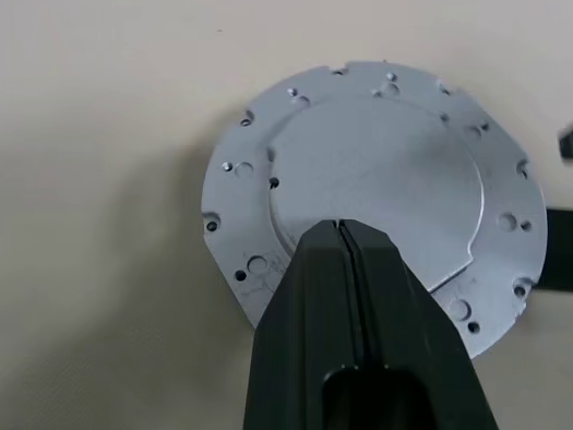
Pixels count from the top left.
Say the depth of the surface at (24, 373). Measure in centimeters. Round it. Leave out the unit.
11
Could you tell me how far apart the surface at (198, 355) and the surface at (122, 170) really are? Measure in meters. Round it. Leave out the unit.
0.06
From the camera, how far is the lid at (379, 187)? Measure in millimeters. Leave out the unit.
117
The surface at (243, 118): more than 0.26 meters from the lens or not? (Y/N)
N.
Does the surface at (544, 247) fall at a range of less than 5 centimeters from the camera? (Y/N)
N.
